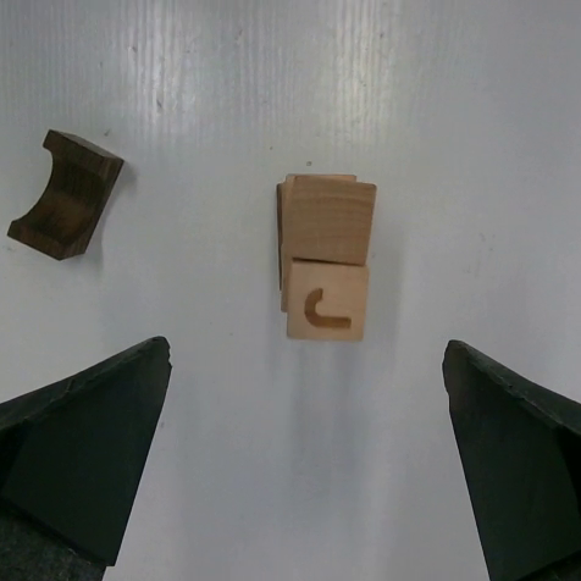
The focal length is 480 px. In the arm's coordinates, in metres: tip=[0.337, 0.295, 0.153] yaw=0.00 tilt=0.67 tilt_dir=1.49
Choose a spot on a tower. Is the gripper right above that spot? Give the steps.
Tower: at (328, 250)
Going straight down, the gripper lands at: (303, 321)
Gap right in the image ≈ 0.010 m
Gap up in the image ≈ 0.027 m
Image right, in the arm's axes = (cos(yaw), sin(yaw)) = (cos(0.00), sin(0.00)) = (1.000, 0.000)
Image up, in the arm's axes = (-sin(yaw), cos(yaw)) = (0.000, 1.000)
Move = gap right * image right + gap up * image up = 0.010 * (1.000, 0.000) + 0.027 * (0.000, 1.000) = (0.010, 0.027) m
New position = tip + move = (0.337, 0.295) + (0.010, 0.027) = (0.347, 0.322) m
Distance to move = sqrt(0.010^2 + 0.027^2) = 0.029 m
Lined up (within 0.02 m)? 0.029 >= 0.02, so no
